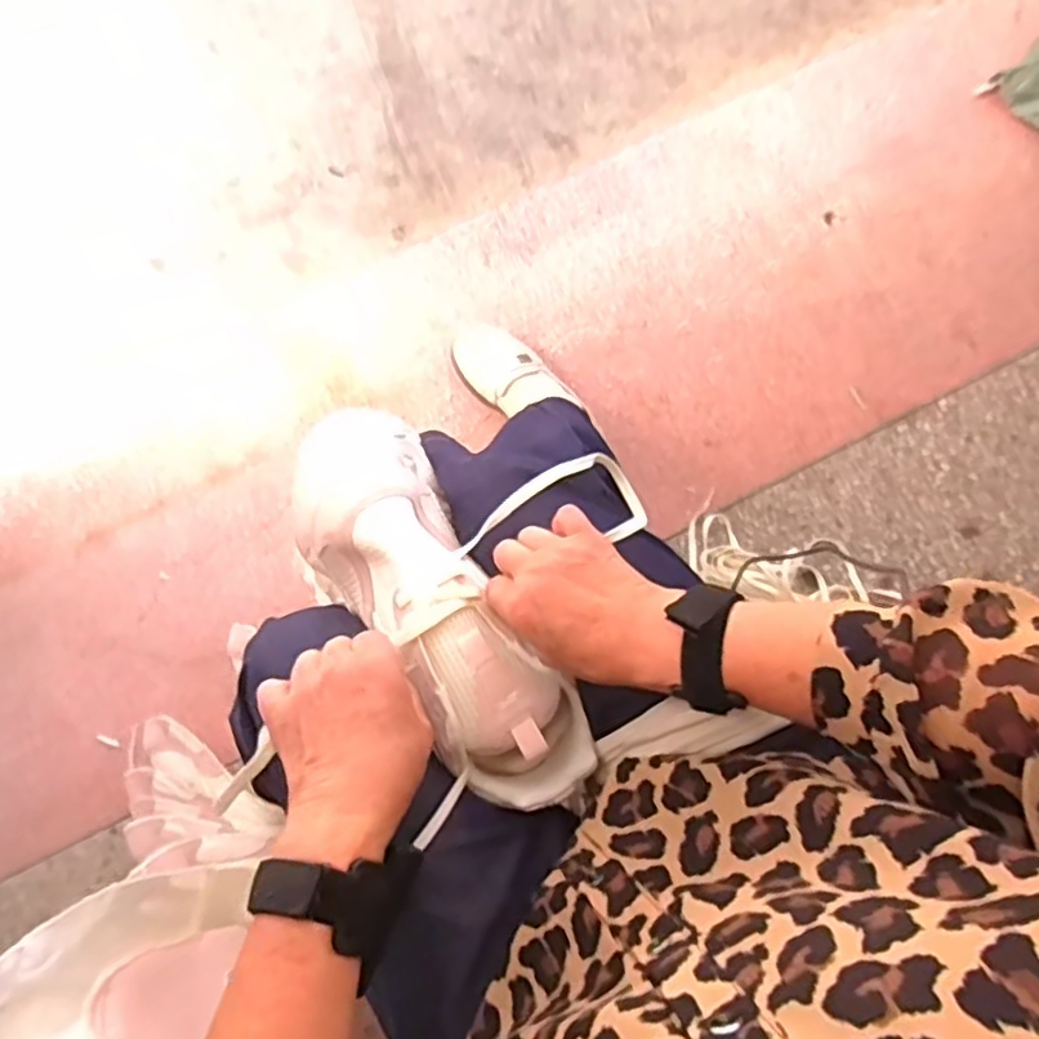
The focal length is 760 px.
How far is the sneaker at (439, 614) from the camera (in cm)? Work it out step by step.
Opposite edges: (316, 423), (547, 805)
Physical size parallel to the image plane: about 29.8 cm
Size in the image = sqrt((547 - 316)^2 + (805 - 423)^2) = 446 px
Distance = focal length * physical size / size in the image = 760 * 29.8 / 446 = 50.8 cm
